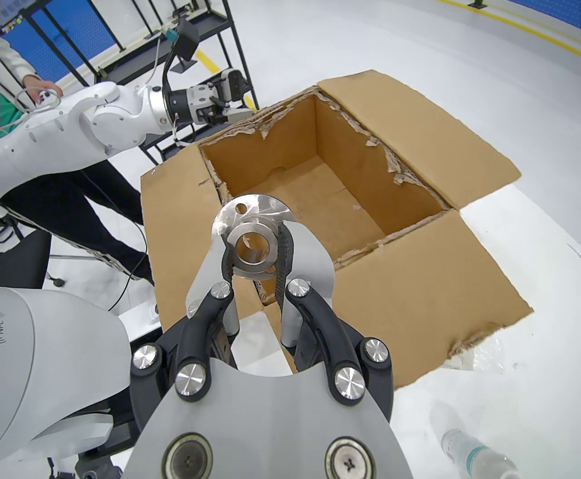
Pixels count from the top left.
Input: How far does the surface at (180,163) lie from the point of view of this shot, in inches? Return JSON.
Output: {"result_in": 14.2}
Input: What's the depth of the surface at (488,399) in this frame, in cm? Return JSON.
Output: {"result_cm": 25.8}
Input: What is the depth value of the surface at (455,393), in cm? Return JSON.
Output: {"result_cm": 27.2}
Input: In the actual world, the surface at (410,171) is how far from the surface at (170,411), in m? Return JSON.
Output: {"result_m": 0.307}
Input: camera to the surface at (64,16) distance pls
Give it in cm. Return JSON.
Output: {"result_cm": 213.4}
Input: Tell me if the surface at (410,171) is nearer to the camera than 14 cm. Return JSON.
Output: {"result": false}
